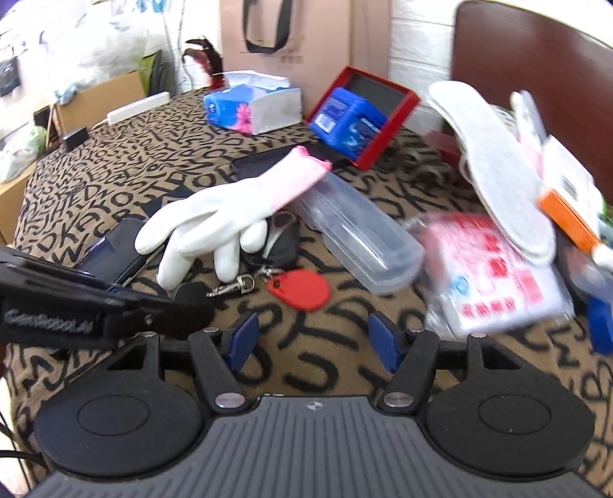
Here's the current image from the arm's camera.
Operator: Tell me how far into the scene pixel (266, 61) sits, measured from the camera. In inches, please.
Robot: The camera sees pixel (266, 61) at a depth of 16.3 in.
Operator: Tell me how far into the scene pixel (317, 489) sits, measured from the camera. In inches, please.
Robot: The camera sees pixel (317, 489) at a depth of 1.2 in.
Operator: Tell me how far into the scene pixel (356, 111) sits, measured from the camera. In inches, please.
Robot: The camera sees pixel (356, 111) at a depth of 9.6 in.
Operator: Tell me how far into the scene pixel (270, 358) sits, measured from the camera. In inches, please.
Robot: The camera sees pixel (270, 358) at a depth of 5.7 in.
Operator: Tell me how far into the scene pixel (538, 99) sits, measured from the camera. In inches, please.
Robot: The camera sees pixel (538, 99) at a depth of 10.4 in.
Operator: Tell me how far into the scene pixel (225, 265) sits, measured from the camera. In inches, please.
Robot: The camera sees pixel (225, 265) at a depth of 7.3 in.
